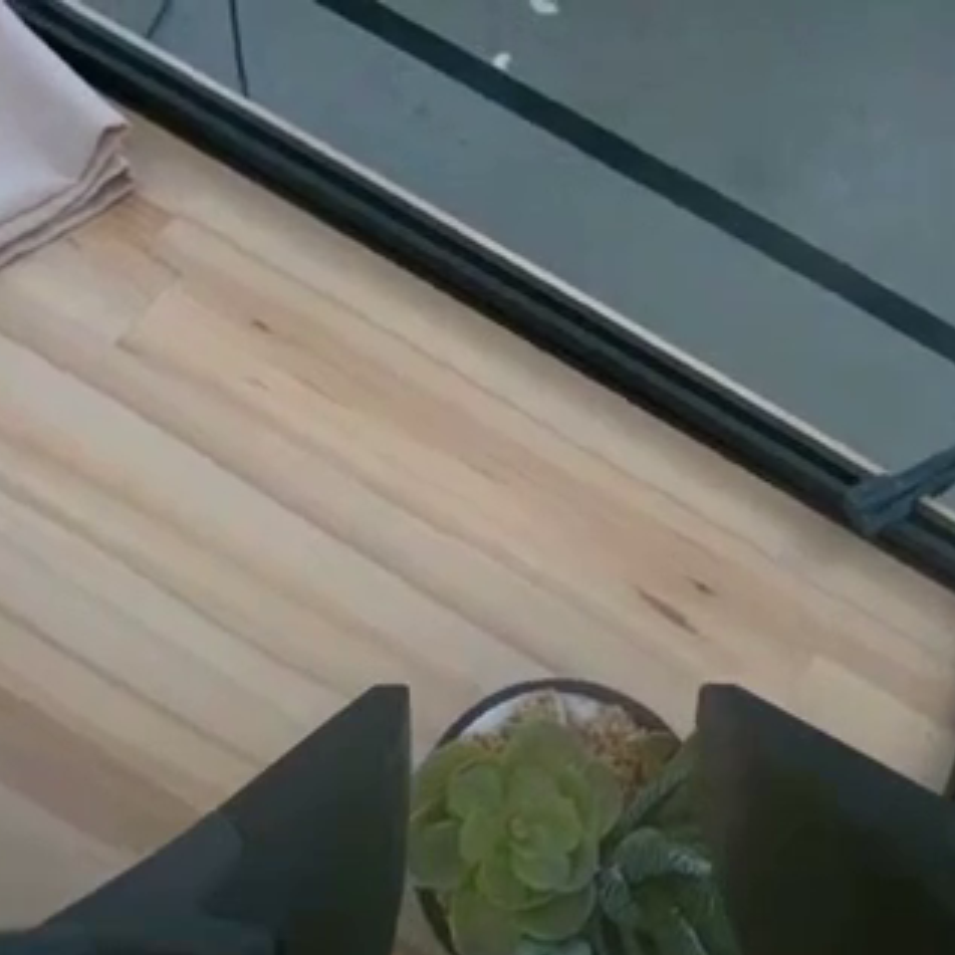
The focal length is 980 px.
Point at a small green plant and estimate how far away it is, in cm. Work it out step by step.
Location: (519, 799)
Edges: (482, 743), (560, 942)
Size in pixels = √((560 - 482)² + (942 - 743)²) = 214 px
Physical size ≈ 6.2 cm
Distance from the camera = focal length · physical size / size in pixels = 980 · 6.2 / 214 = 28.4 cm
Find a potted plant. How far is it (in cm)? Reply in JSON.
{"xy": [558, 860], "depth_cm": 28.4}
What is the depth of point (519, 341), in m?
0.448
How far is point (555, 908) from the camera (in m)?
0.281
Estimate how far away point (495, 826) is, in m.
0.287
